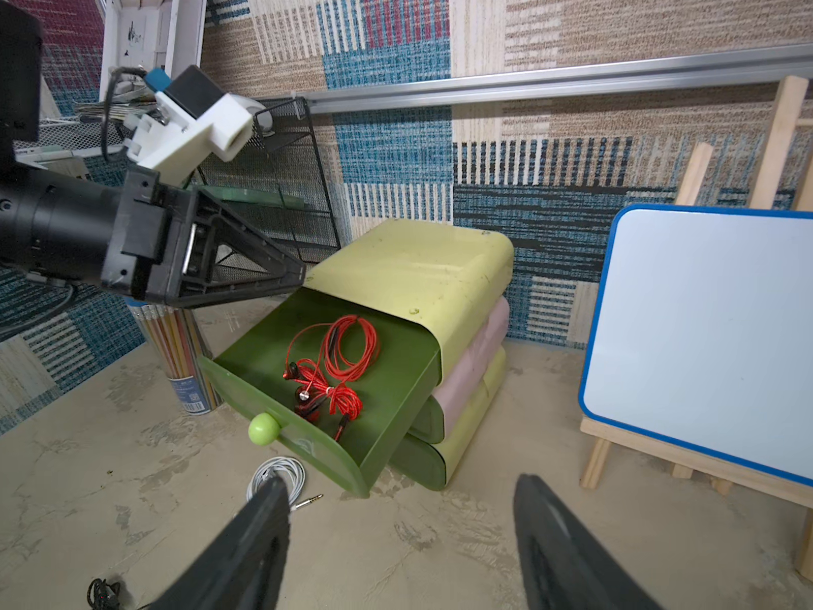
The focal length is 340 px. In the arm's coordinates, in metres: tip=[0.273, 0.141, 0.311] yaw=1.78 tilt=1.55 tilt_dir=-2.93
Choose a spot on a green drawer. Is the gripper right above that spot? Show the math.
Green drawer: pixel (248, 360)
Where the gripper would land: below the picture
Gap right in the picture ≈ -0.176 m
Gap up in the picture ≈ 0.232 m
Picture right, in the arm's axes = (cos(yaw), sin(yaw)) = (cos(1.78), sin(1.78)) = (-0.208, 0.978)
Picture up, in the arm's axes = (-sin(yaw), cos(yaw)) = (-0.978, -0.208)
Move = gap right × picture right + gap up × picture up = -0.176 × (-0.208, 0.978) + 0.232 × (-0.978, -0.208) = (-0.190, -0.220) m
Target = tip + move = (0.273, 0.141) + (-0.190, -0.220) = (0.083, -0.079) m
Distance to move = √((-0.190)² + (-0.220)²) = 0.291 m
Lined up (within 0.02 m)? 0.291 ≥ 0.02, so no
